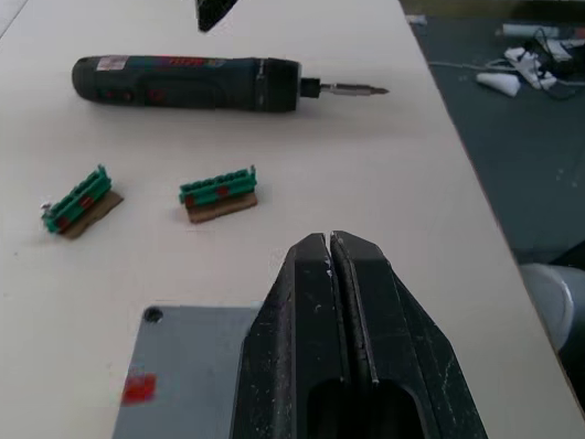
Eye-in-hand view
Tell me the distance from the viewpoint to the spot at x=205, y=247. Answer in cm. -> 24.1
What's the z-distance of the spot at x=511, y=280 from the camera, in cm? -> 23.2
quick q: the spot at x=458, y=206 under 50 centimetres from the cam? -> yes
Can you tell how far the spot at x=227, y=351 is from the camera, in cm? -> 15.3
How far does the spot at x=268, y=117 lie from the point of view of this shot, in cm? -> 31.2
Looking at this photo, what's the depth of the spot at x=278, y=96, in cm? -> 30.0
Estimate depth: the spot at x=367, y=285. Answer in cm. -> 7.0
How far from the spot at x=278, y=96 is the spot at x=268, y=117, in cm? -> 1.9
